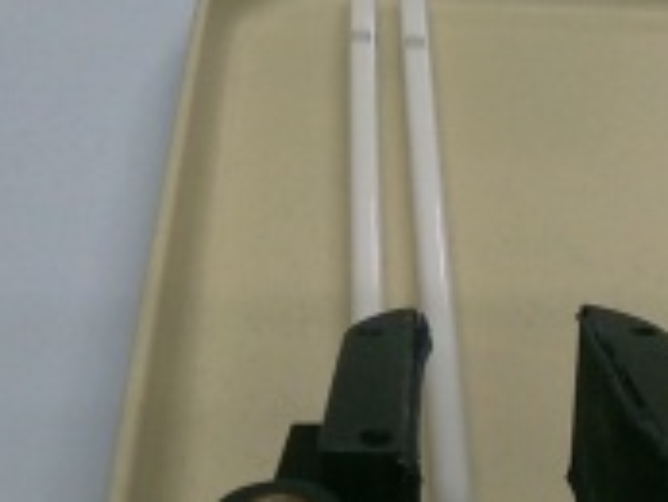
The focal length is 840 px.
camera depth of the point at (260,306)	16 cm
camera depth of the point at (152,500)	13 cm
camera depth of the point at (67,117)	20 cm
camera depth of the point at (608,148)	19 cm
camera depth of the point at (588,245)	17 cm
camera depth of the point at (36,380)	15 cm
